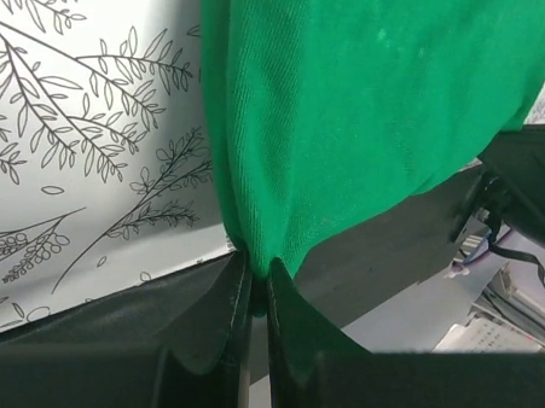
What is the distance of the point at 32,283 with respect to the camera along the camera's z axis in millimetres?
131

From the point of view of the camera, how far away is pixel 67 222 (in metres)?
0.127

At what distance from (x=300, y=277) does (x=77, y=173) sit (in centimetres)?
15.4

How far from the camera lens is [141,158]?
0.437ft

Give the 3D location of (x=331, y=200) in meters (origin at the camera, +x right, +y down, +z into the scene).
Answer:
(0.022, -0.001, 0.181)

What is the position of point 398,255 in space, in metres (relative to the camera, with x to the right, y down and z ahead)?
(0.092, 0.037, 0.348)

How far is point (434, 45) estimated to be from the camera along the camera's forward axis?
0.197m

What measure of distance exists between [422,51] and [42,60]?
14.7 cm

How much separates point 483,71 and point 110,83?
0.648 ft

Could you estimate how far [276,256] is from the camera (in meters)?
0.143

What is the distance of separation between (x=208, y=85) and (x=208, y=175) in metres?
0.040

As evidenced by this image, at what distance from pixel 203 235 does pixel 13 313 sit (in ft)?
0.219

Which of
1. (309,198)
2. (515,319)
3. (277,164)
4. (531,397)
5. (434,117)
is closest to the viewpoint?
(531,397)

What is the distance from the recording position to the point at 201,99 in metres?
0.135

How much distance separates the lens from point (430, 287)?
1.560ft

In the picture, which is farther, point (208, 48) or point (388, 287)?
point (388, 287)

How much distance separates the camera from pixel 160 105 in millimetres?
127

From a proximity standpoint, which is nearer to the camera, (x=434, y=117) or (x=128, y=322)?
(x=128, y=322)

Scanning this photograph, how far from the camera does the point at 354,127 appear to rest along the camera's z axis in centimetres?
17.9

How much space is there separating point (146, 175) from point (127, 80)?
3.1cm

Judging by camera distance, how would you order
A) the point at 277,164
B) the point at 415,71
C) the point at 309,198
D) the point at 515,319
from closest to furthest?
1. the point at 277,164
2. the point at 309,198
3. the point at 415,71
4. the point at 515,319

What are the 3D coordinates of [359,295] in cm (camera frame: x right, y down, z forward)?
(6.2, 6.5, 33.9)

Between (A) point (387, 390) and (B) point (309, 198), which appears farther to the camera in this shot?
(B) point (309, 198)
